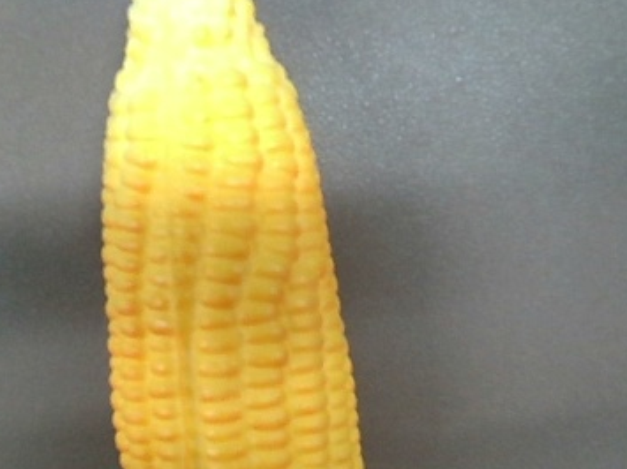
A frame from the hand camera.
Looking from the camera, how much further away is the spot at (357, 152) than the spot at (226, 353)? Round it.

1 in

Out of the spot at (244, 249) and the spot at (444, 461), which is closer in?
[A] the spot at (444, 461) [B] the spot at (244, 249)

B

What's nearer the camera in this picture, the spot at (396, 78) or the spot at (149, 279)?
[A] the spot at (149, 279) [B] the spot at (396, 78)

A

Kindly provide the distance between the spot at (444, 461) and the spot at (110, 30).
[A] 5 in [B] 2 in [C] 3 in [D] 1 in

A

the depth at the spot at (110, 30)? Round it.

6 in

